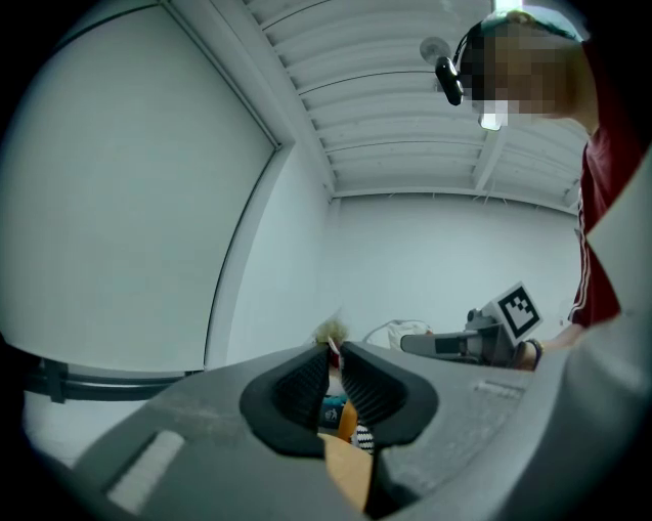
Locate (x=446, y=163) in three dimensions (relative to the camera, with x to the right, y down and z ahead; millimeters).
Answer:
(1400, -1142, 1344)

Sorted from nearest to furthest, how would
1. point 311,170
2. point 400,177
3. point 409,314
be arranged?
point 409,314, point 311,170, point 400,177

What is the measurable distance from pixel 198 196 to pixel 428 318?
2.085 meters

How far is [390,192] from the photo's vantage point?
5.844 ft

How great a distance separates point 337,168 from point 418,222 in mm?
1214

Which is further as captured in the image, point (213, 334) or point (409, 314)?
point (409, 314)

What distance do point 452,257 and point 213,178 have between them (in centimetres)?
224.1

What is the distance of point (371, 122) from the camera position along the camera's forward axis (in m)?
1.188

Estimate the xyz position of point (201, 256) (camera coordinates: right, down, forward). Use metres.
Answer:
(-0.733, -0.026, 0.766)

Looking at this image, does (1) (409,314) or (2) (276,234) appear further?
(1) (409,314)

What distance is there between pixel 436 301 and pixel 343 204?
1646 mm

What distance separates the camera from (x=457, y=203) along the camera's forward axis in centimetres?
156.2

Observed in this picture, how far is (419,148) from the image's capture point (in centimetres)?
130.7

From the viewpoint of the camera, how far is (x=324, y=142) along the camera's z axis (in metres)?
1.507

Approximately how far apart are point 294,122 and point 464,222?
2151 mm

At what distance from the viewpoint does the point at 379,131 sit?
4.142 ft

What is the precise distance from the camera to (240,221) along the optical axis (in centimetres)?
101.9

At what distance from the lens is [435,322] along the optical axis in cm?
126.7

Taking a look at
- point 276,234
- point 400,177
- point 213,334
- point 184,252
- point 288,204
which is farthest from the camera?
point 400,177

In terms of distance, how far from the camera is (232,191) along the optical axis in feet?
3.079

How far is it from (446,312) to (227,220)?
6.742 ft

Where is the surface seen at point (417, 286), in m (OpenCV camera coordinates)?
(0.940, 0.264, 1.444)

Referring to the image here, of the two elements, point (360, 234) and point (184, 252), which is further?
point (360, 234)
